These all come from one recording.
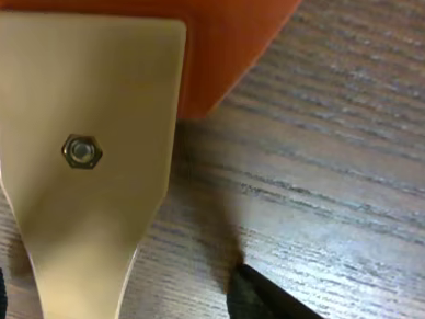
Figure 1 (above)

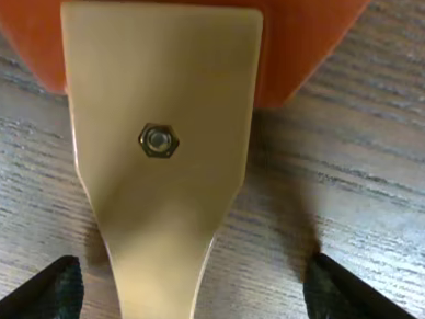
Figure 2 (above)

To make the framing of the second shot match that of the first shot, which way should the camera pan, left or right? right
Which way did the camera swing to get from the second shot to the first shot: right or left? right
